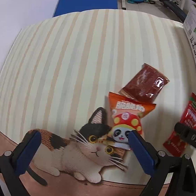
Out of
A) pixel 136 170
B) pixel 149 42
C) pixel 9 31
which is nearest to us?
pixel 136 170

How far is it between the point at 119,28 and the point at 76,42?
0.118 metres

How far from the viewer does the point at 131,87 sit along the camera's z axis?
0.193 meters

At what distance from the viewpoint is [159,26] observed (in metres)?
0.219

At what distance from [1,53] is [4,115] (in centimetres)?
26.6

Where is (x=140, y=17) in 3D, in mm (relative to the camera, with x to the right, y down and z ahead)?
(136, -239, 233)

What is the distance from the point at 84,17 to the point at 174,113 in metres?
0.348

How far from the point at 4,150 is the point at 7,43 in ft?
1.413

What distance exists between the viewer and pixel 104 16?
250mm

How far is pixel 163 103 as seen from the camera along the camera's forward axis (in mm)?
183

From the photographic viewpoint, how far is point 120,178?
0.540 ft

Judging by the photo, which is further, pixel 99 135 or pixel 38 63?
pixel 38 63

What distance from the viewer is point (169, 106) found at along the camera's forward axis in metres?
0.180

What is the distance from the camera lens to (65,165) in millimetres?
182

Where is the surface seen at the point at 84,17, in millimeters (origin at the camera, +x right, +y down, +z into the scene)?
(-32, -249, 262)

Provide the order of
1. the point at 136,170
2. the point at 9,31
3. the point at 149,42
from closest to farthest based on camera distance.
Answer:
the point at 136,170
the point at 149,42
the point at 9,31

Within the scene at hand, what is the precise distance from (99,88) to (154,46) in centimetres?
17.2

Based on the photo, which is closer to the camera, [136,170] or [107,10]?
[136,170]

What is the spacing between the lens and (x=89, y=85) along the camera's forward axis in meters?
0.213

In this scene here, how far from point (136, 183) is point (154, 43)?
311 mm

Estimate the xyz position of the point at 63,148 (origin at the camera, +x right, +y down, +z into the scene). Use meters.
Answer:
(-0.068, 0.103, 0.192)

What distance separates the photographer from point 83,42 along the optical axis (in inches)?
9.42
